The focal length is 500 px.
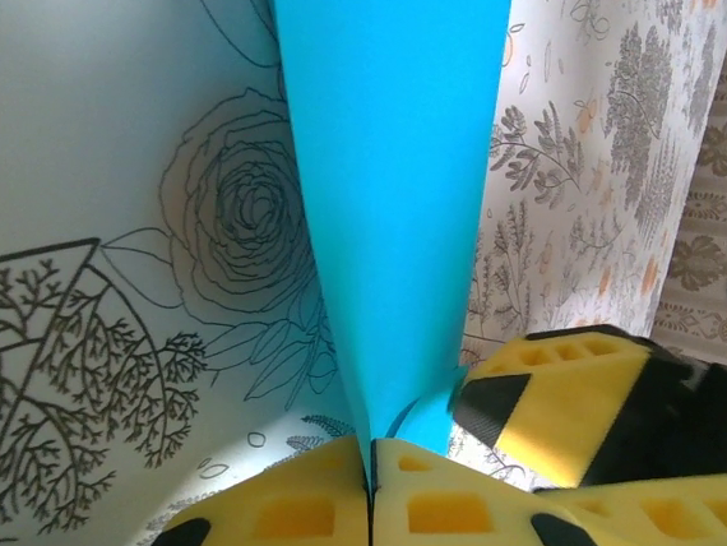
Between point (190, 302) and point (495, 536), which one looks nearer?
point (495, 536)

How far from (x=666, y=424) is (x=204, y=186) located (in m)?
0.17

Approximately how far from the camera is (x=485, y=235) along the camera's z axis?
0.16m

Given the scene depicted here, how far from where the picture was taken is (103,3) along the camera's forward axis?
61 millimetres

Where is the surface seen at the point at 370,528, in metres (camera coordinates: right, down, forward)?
(0.001, 0.033, 0.063)

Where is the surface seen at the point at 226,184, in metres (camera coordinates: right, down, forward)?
(-0.022, -0.014, 0.081)

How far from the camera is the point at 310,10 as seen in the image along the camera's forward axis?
8.1cm

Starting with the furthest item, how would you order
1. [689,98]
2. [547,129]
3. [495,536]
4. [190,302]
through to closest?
[689,98] → [547,129] → [190,302] → [495,536]

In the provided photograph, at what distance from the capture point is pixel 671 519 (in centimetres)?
10.3

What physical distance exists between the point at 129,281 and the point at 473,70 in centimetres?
9.4

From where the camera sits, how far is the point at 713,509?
0.10 metres

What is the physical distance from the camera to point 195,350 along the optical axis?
3.29 inches

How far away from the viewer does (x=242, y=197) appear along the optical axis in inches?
3.32

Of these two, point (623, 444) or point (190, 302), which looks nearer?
point (190, 302)

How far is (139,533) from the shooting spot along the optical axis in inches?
3.25

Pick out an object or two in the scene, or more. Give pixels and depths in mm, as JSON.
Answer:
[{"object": "paper plane", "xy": [394, 165], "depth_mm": 104}]

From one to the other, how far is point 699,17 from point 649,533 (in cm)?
41.8

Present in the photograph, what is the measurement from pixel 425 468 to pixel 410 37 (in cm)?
8.0
